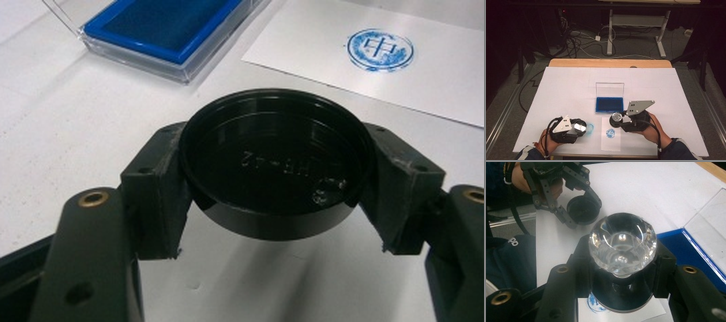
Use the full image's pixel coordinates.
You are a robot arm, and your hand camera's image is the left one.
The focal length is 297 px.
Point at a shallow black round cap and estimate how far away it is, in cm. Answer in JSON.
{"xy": [276, 171], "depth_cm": 8.4}
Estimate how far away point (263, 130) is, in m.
0.093
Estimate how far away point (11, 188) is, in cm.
15.1
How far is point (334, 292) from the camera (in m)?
0.114
